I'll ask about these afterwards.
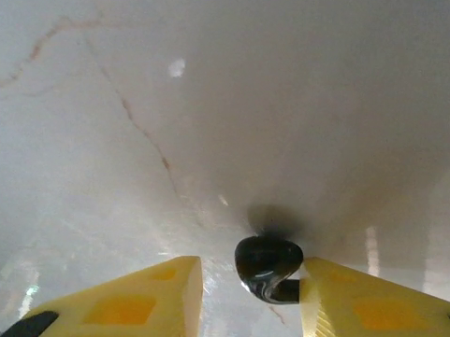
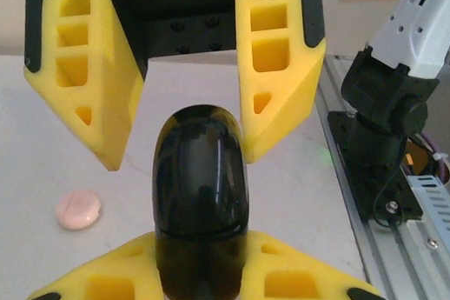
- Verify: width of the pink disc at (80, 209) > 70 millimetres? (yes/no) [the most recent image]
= No
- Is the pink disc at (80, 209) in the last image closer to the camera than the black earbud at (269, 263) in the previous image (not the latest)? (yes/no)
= No
